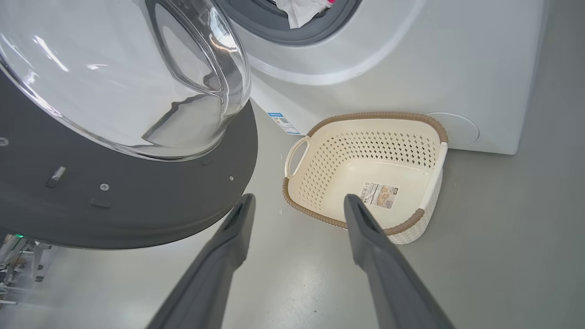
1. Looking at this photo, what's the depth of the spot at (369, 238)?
3.2 in
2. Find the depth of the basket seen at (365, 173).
21.8 in
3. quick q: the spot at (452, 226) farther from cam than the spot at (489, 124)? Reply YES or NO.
YES
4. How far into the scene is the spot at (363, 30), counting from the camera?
12.7 in
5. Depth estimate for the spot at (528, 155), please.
15.1 in
